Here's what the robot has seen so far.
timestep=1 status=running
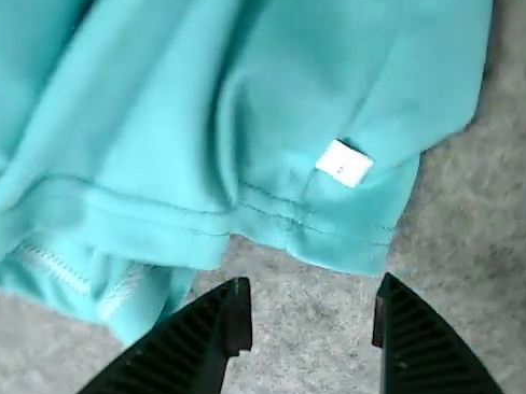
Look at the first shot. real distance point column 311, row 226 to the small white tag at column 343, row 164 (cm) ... 2.5
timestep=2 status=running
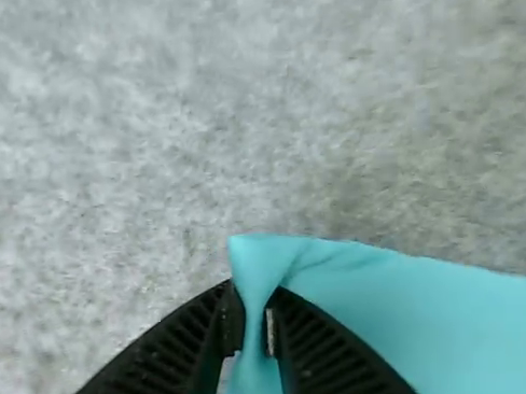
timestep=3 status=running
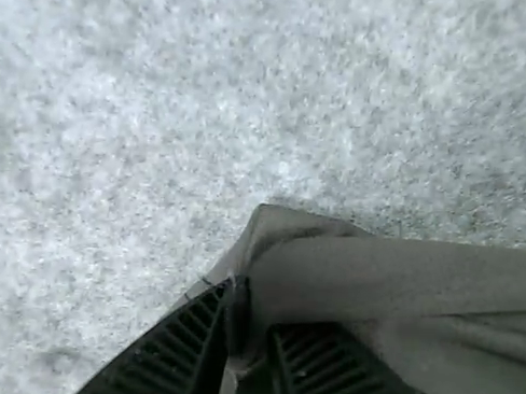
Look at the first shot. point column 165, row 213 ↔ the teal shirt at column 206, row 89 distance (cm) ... 4.1
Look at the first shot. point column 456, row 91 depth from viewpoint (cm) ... 16.0
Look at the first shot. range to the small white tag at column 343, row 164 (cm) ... 16.7
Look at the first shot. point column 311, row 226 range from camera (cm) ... 17.3
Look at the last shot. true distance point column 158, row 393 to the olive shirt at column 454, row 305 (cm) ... 7.4
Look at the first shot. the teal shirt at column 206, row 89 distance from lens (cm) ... 14.5
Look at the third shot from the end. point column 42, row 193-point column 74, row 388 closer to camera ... point column 42, row 193
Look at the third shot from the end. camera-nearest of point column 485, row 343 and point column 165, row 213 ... point column 165, row 213
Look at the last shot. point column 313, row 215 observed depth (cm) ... 12.5
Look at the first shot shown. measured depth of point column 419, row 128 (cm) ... 16.2
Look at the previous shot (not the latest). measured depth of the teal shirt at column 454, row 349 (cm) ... 14.6
